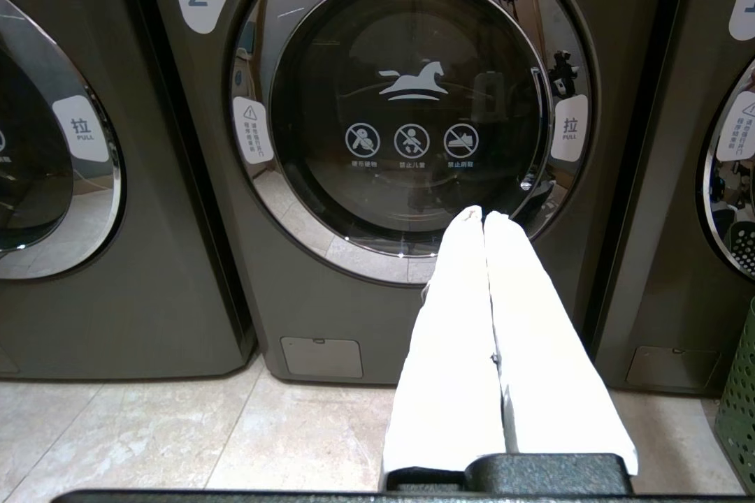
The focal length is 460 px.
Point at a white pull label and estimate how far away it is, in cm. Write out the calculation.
Position in the image: (249, 112)
Edge pixels: (246, 98), (258, 162)
Span in pixels = √((258 − 246)² + (162 − 98)²) = 65 px
Actual span ≈ 9.2 cm
Distance = focal length × actual span / span in pixels = 460 × 9.2 / 65 = 65.1 cm
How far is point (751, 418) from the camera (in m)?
0.755
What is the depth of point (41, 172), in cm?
72.4
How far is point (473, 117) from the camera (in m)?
0.672
